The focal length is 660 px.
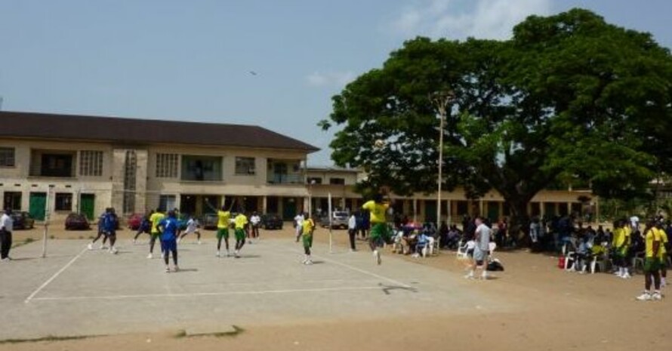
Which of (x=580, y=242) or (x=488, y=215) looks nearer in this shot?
(x=580, y=242)

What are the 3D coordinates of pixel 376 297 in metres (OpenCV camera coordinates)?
(0.87, 2.60, 14.18)

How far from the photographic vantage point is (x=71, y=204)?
5512 centimetres

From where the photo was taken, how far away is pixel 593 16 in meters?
29.9

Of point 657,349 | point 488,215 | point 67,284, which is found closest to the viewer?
point 657,349

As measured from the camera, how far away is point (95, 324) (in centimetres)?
1076

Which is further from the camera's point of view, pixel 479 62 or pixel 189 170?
pixel 189 170

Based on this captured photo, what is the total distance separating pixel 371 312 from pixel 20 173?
164ft

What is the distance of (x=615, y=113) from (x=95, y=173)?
43422 mm

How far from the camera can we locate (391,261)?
2256cm

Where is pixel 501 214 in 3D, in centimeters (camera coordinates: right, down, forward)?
(1942, 460, 7756)

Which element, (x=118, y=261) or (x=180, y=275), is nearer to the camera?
(x=180, y=275)

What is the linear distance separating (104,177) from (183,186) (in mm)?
6573

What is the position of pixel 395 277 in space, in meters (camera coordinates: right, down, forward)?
(1.59, 2.74, 17.77)

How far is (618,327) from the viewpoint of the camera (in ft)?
37.2

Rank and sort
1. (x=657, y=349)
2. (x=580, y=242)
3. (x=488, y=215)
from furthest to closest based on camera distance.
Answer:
1. (x=488, y=215)
2. (x=580, y=242)
3. (x=657, y=349)

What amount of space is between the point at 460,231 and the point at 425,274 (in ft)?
43.7

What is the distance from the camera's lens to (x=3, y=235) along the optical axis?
2144 cm

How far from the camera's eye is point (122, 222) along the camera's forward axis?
52938 millimetres

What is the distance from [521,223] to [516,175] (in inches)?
95.3

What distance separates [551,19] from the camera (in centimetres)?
3039

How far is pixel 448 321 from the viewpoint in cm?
1156

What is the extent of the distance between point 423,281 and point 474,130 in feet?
43.8
